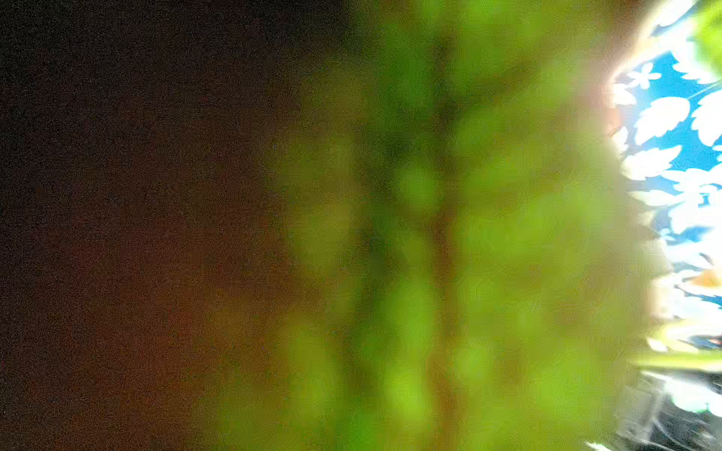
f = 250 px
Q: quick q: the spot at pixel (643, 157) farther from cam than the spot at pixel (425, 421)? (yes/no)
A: Yes
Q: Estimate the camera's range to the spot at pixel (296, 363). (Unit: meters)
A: Approximately 0.049 m
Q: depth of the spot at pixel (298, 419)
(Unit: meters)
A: Approximately 0.047 m
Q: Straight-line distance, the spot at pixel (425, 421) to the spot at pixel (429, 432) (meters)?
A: Approximately 0.002 m
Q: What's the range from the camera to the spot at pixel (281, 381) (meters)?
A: Approximately 0.048 m
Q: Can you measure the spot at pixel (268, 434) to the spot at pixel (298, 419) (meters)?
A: Approximately 0.006 m
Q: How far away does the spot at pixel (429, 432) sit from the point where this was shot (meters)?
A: Approximately 0.053 m
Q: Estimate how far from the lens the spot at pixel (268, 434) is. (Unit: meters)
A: Approximately 0.046 m
